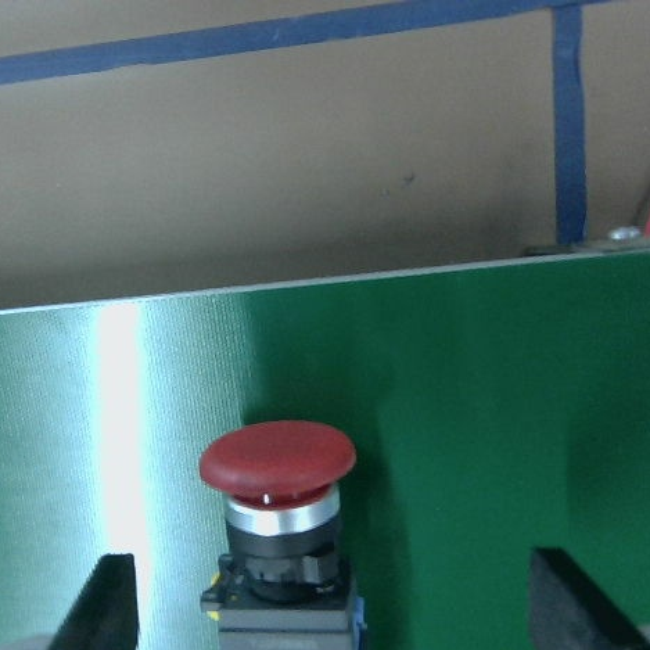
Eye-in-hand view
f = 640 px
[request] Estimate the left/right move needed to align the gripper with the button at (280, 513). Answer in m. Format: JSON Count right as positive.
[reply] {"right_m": -0.012}
